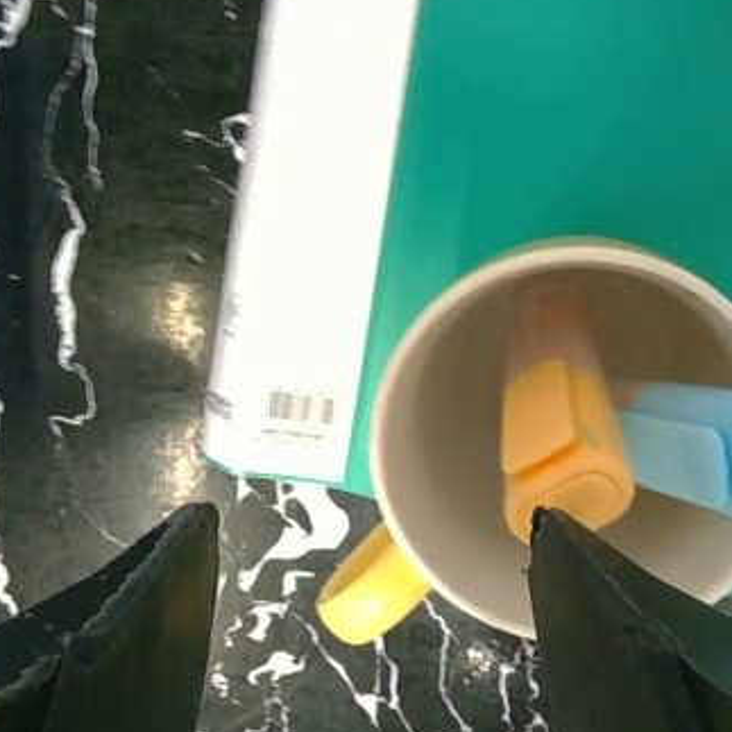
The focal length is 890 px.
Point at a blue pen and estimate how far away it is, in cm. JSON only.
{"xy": [728, 452], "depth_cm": 15.5}
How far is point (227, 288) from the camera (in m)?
0.285
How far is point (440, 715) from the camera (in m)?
0.313
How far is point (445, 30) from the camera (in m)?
0.248
